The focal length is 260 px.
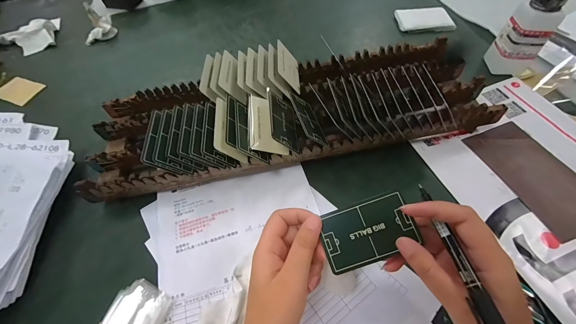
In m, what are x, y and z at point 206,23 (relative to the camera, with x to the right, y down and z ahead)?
(-0.194, -0.328, 0.609)

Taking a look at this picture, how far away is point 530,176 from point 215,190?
423 millimetres

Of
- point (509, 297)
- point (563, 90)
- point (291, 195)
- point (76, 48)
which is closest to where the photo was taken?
point (509, 297)

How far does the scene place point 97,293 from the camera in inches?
12.20

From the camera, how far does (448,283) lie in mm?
196

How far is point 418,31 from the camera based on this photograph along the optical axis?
53.5cm

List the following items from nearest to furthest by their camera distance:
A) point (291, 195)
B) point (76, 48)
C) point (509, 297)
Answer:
point (509, 297) < point (291, 195) < point (76, 48)

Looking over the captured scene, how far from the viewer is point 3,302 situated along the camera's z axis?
29.4cm

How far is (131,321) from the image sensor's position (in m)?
0.28

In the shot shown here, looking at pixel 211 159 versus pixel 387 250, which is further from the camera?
pixel 211 159

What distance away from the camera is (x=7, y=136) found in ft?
1.26

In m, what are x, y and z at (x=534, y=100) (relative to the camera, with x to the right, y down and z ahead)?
(0.394, -0.098, 0.410)

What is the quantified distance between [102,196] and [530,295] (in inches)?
20.10

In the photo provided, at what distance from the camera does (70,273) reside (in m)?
0.32

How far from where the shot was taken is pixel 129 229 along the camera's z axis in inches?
13.64

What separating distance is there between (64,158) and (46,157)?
21mm

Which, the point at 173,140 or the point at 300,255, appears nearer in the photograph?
the point at 300,255

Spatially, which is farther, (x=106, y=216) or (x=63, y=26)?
(x=63, y=26)

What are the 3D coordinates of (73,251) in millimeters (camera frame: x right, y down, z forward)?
(-284, 119, 340)

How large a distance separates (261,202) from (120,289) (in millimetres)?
194

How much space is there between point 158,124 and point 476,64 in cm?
54.5

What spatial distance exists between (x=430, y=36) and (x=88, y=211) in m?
0.69

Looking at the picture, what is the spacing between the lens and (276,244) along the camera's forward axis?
23.5 cm
